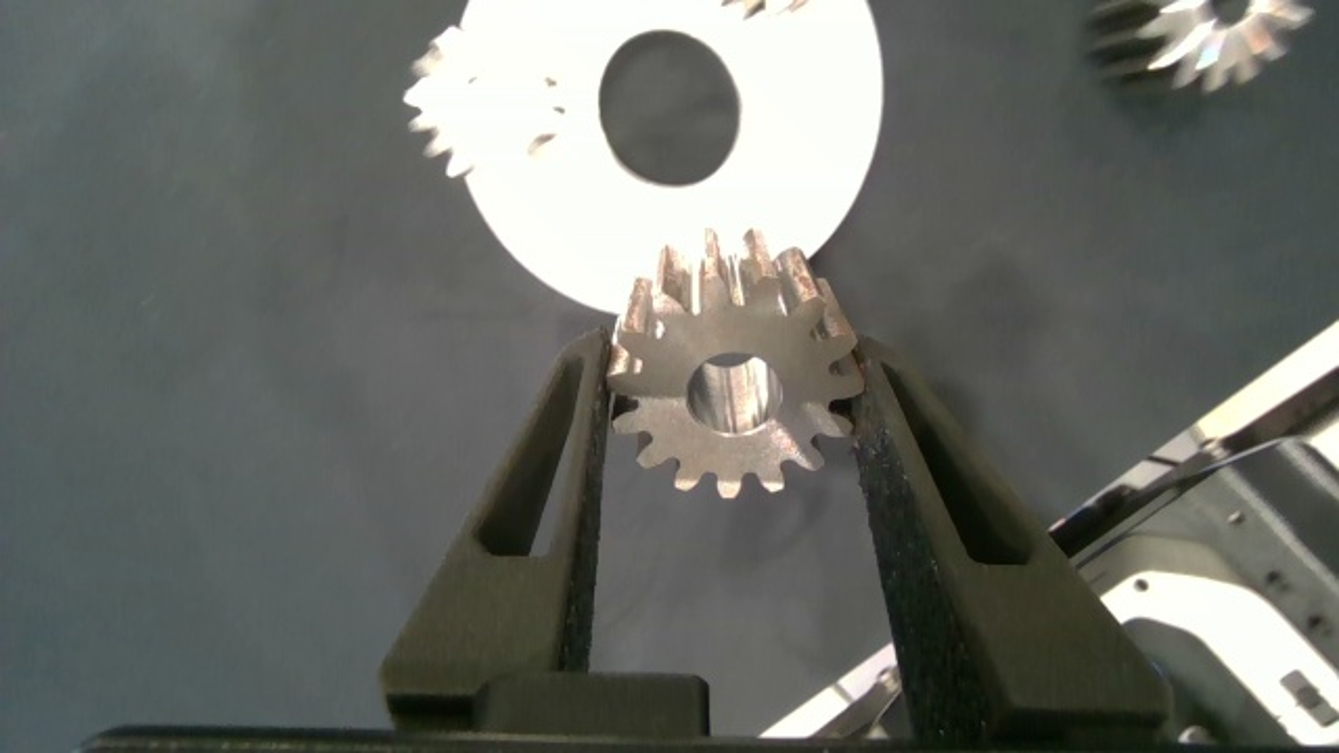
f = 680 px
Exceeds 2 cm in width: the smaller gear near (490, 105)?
Yes.
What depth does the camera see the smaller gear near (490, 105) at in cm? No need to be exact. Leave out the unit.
19
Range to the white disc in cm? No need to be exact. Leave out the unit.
23
